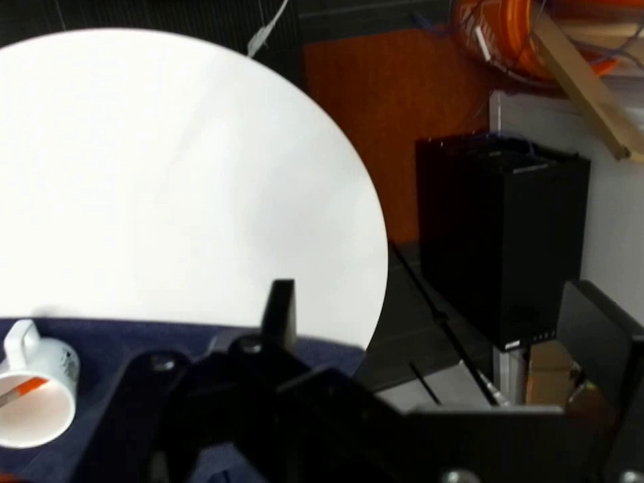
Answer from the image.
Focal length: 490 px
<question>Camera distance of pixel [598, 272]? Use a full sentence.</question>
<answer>The estimated depth of pixel [598, 272] from the camera is 124.1 centimeters.</answer>
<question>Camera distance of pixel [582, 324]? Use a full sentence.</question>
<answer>The estimated depth of pixel [582, 324] from the camera is 14.4 centimeters.</answer>
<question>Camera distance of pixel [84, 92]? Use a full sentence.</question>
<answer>The estimated depth of pixel [84, 92] from the camera is 51.4 centimeters.</answer>
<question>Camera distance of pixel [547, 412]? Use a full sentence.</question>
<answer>The estimated depth of pixel [547, 412] from the camera is 9.5 centimeters.</answer>
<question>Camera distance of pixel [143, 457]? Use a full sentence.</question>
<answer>The estimated depth of pixel [143, 457] from the camera is 8.2 centimeters.</answer>
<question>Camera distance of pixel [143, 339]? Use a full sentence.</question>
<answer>The estimated depth of pixel [143, 339] from the camera is 60.8 centimeters.</answer>
